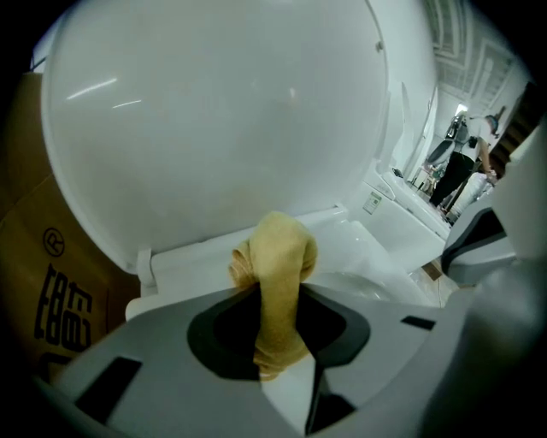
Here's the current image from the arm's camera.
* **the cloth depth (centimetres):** 9.3
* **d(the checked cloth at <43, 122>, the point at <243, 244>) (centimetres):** not in frame
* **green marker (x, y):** not in view
